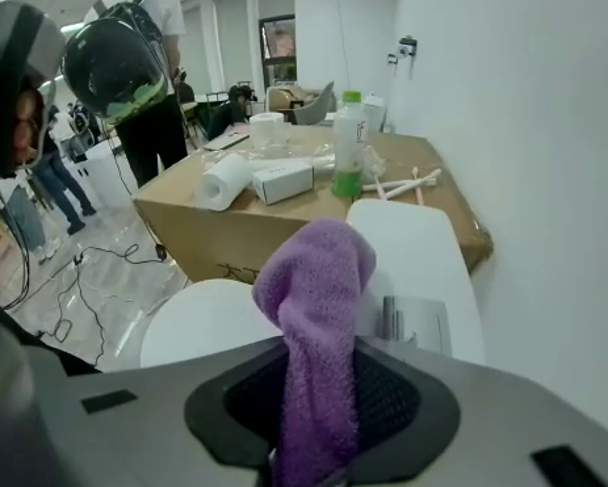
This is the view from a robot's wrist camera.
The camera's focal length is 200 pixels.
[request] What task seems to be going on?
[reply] The gripper seems to be wiping a toilet with a cloth.
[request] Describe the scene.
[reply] A gripper holds a purple cloth in front of a white toilet beside a white wall. Behind it is a large cardboard box with paper rolls, a small white box and a bottle on top. People, chairs and loose cables are visible in the room beyond.
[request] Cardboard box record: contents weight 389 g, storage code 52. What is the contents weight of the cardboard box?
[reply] 389 g
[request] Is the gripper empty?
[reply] No, it is holding something.
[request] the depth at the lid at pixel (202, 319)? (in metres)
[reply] 0.455 m
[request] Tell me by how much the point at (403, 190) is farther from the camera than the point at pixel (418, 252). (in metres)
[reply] 0.213 m
